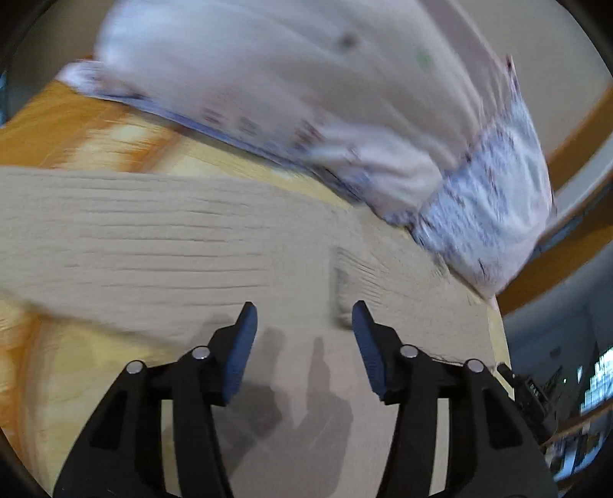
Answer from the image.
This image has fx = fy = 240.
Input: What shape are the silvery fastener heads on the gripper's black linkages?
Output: Round
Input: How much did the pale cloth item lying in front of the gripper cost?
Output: Can't tell from the photo
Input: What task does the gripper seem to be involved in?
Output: It seems to be handling or arranging a piece of fabric, perhaps to fold it.
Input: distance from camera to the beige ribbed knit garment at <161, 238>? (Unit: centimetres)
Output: 13.7 cm
